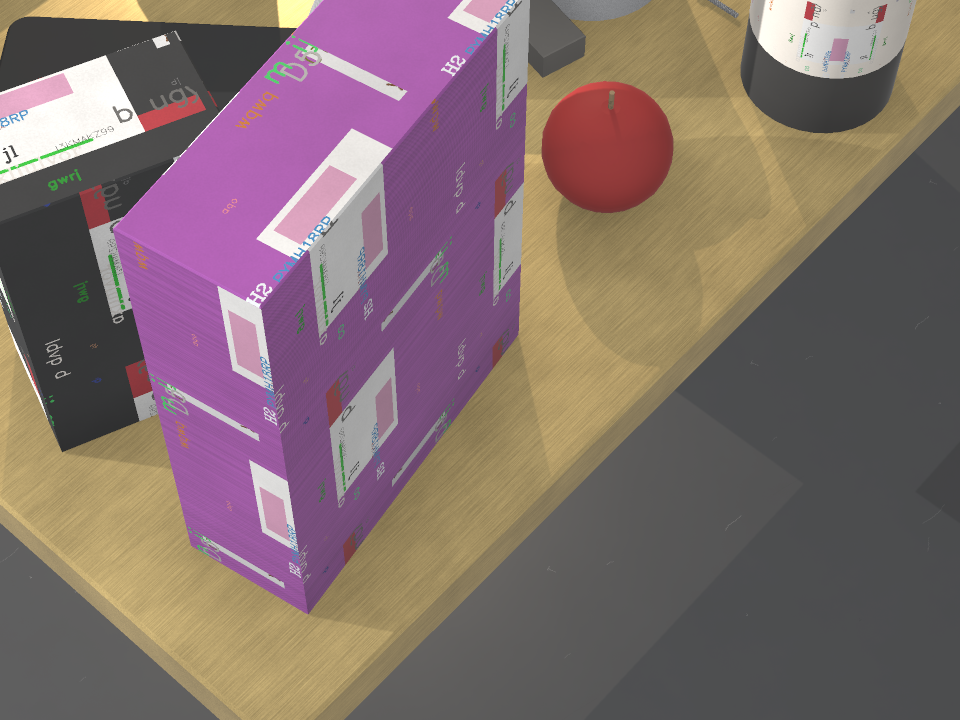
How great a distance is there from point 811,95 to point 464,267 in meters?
0.242

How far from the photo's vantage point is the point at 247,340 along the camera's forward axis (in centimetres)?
66.9

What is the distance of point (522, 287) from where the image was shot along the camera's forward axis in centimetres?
92.4

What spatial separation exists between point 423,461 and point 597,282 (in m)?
0.124

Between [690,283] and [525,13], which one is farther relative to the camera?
[690,283]

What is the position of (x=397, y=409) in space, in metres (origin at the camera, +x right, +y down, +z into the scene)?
(-0.033, 0.020, 0.810)

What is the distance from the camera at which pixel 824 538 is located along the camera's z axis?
170.6 cm

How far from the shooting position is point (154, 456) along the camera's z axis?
34.40 inches

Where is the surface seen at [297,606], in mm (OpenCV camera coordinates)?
(-76, 102, 831)

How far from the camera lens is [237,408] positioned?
0.715 meters

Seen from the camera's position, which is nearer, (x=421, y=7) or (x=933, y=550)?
(x=421, y=7)

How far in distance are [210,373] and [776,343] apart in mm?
1168

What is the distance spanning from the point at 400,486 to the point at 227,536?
0.084 metres

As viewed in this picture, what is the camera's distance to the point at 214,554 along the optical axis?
2.757 ft

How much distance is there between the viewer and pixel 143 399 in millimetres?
871

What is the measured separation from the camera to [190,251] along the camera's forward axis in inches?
25.90

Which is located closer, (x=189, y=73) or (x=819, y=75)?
(x=189, y=73)
